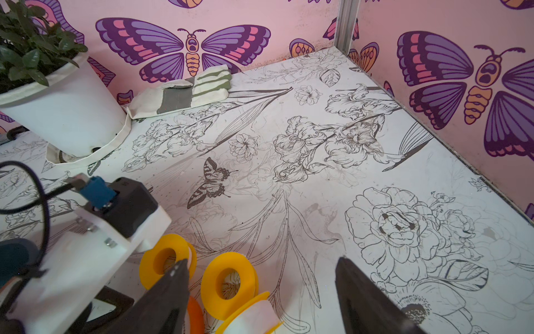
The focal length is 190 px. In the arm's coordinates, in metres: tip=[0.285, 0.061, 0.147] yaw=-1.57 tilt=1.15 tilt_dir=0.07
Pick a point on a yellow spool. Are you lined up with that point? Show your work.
Yellow spool: pixel (230, 261)
Going straight down, the gripper lands at: (282, 300)
Error right in the picture ≈ -0.054 m
Error up in the picture ≈ 0.032 m
Picture right, in the arm's axes = (cos(yaw), sin(yaw)) = (cos(-1.57), sin(-1.57)) = (0.001, -1.000)
Picture up, in the arm's axes = (-sin(yaw), cos(yaw)) = (1.000, 0.001)
Move = error right * picture right + error up * picture up = -0.054 * (0.001, -1.000) + 0.032 * (1.000, 0.001) = (0.032, 0.054) m
Target = tip + move = (0.285, 0.061) + (0.032, 0.054) = (0.317, 0.115) m
Length of the move = sqrt(0.032^2 + 0.054^2) = 0.063 m
Lined up (within 0.02 m)? 0.063 >= 0.02, so no
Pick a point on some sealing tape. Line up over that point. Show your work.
Sealing tape: pixel (171, 245)
Going straight down, the gripper lands at: (282, 300)
Error right in the picture ≈ -0.130 m
Error up in the picture ≈ 0.050 m
Picture right, in the arm's axes = (cos(yaw), sin(yaw)) = (cos(-1.57), sin(-1.57)) = (0.001, -1.000)
Picture up, in the arm's axes = (-sin(yaw), cos(yaw)) = (1.000, 0.001)
Move = error right * picture right + error up * picture up = -0.130 * (0.001, -1.000) + 0.050 * (1.000, 0.001) = (0.050, 0.130) m
Target = tip + move = (0.285, 0.061) + (0.050, 0.130) = (0.335, 0.191) m
Length of the move = sqrt(0.050^2 + 0.130^2) = 0.139 m
Lined up before moving (within 0.02 m)? 0.139 >= 0.02, so no
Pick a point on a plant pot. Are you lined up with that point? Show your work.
Plant pot: pixel (73, 113)
Going straight down, the gripper lands at: (282, 300)
Error right in the picture ≈ -0.335 m
Error up in the picture ≈ 0.237 m
Picture right, in the arm's axes = (cos(yaw), sin(yaw)) = (cos(-1.57), sin(-1.57)) = (0.001, -1.000)
Picture up, in the arm's axes = (-sin(yaw), cos(yaw)) = (1.000, 0.001)
Move = error right * picture right + error up * picture up = -0.335 * (0.001, -1.000) + 0.237 * (1.000, 0.001) = (0.237, 0.335) m
Target = tip + move = (0.285, 0.061) + (0.237, 0.335) = (0.522, 0.396) m
Length of the move = sqrt(0.237^2 + 0.335^2) = 0.410 m
Lined up (within 0.02 m)? 0.410 >= 0.02, so no
